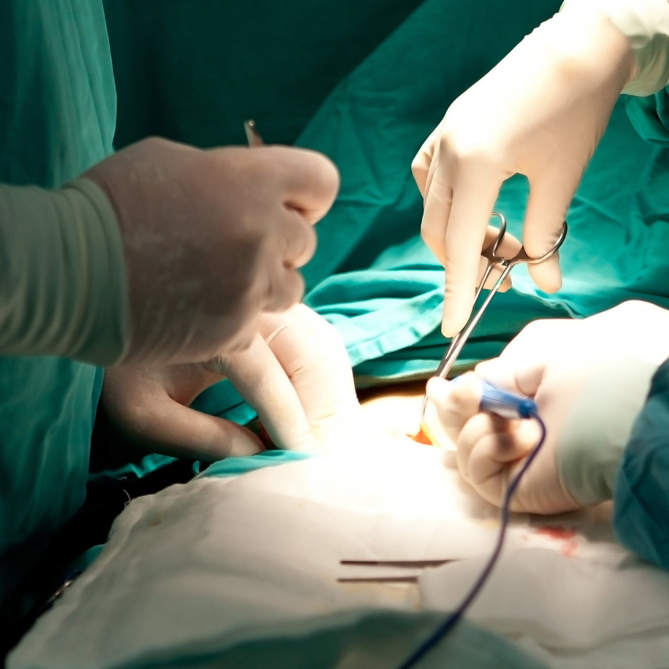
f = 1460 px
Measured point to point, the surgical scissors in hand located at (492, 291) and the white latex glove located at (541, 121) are 10.0 cm apart.
